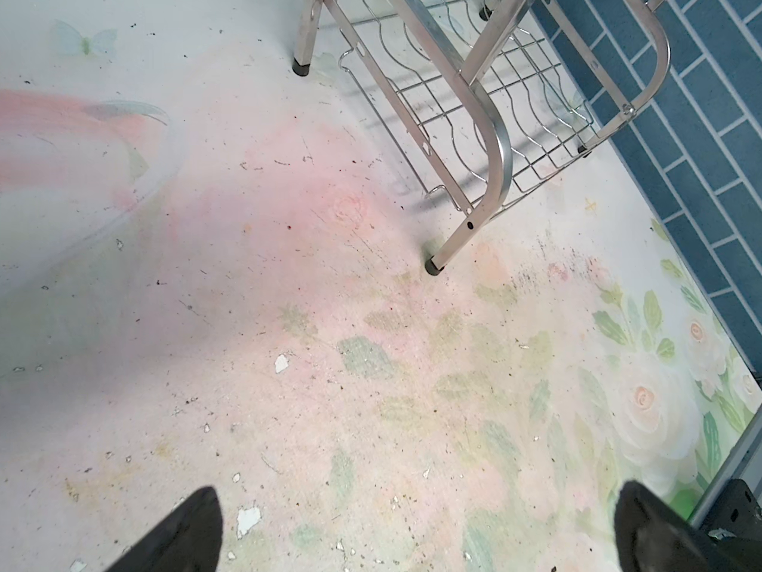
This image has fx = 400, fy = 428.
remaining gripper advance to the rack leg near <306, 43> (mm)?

348

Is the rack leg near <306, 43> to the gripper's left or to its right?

left

